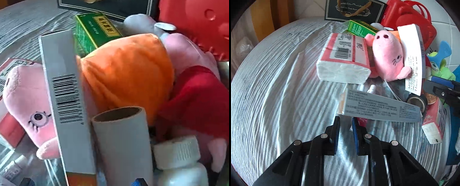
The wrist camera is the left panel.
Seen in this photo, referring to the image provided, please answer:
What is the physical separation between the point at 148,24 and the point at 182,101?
203mm

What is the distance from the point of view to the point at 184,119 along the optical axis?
16.9 centimetres

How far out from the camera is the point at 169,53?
9.54 inches

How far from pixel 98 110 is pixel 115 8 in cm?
31.7

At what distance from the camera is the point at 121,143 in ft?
0.43

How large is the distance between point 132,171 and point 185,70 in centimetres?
14.3

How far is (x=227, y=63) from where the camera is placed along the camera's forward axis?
0.794 ft

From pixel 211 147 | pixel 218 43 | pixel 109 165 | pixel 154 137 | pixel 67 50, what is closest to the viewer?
pixel 67 50

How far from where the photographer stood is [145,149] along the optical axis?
13.8cm

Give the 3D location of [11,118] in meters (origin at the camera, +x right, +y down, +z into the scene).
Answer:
(-0.111, 0.025, 0.176)

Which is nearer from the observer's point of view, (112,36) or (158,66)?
(158,66)

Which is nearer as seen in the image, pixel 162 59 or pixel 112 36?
pixel 162 59

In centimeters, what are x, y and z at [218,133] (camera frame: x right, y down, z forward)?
(10.3, 3.3, 15.6)

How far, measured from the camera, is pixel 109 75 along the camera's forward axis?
0.17m

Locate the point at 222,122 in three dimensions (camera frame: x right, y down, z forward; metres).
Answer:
(0.108, 0.023, 0.159)

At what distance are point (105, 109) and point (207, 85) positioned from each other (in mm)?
111

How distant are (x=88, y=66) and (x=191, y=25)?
23.0 cm

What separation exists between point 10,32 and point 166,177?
1.466 feet

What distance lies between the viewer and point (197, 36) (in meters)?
0.30

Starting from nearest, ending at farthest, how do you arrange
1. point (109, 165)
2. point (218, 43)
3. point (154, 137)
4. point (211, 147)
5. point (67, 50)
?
point (67, 50)
point (109, 165)
point (211, 147)
point (154, 137)
point (218, 43)

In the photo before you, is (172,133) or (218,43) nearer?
(172,133)

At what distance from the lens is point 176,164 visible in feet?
0.46

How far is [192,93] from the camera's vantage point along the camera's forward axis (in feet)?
0.57
